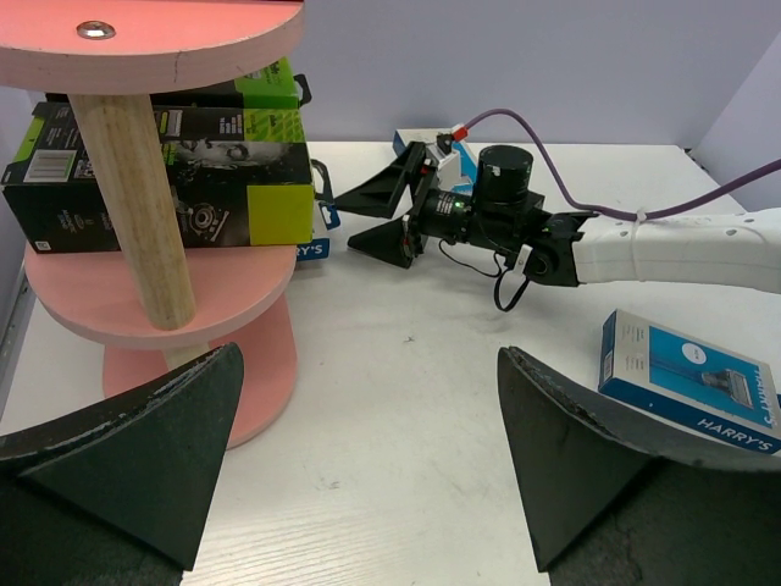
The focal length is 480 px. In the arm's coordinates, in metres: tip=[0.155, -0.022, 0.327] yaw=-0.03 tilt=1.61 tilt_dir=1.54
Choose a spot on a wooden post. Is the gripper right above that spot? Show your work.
Wooden post: pixel (117, 128)
Going straight down, the gripper lands at: (324, 577)
Offset right in the image ≈ -0.107 m
Offset up in the image ≈ 0.088 m
Image right, in the arm's axes = (cos(yaw), sin(yaw)) = (cos(-0.03), sin(-0.03)) = (1.000, -0.030)
Image up, in the arm's axes = (-sin(yaw), cos(yaw)) = (0.030, 1.000)
Move = offset right × image right + offset up × image up = -0.107 × (1.000, -0.030) + 0.088 × (0.030, 1.000) = (-0.104, 0.091) m
Goal = tip + move = (0.155, -0.022) + (-0.104, 0.091) = (0.051, 0.069) m
Length of the move = √((-0.104)² + 0.091²) = 0.138 m
Lined up (within 0.02 m)? 0.138 ≥ 0.02, so no
